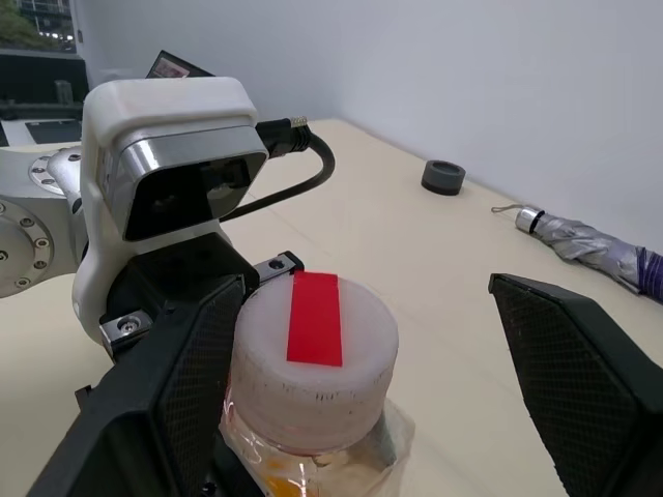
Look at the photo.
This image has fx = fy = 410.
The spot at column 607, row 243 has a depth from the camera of 19.8 in.
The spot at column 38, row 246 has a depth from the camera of 7.5 in.
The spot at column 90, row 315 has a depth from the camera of 6.1 in.
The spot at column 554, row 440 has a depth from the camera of 3.0 in.
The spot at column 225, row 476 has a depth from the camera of 4.3 in.
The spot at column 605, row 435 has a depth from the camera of 2.5 in.
